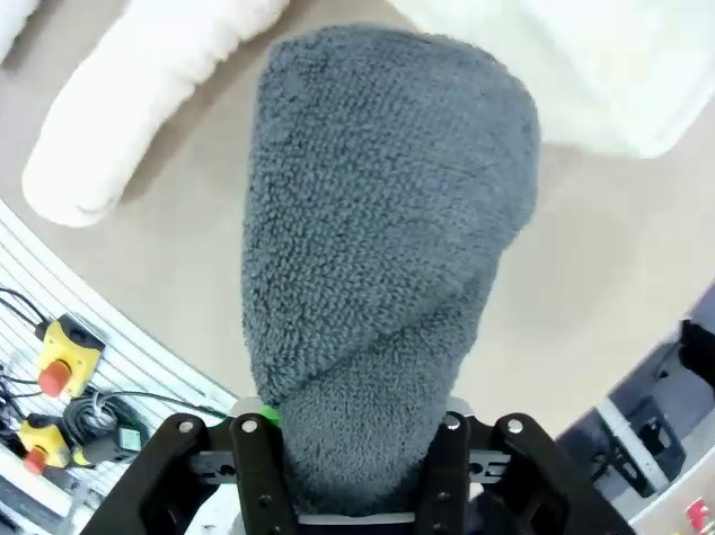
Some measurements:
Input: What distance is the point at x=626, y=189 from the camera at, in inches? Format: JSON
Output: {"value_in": 11.7}
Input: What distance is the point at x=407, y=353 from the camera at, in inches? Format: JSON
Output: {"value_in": 3.6}
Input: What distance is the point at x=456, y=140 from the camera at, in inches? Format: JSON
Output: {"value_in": 3.2}
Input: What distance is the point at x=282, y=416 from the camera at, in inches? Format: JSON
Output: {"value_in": 3.9}
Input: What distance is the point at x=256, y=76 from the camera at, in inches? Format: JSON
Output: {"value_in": 9.8}
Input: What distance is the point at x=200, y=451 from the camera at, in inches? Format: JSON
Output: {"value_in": 3.8}
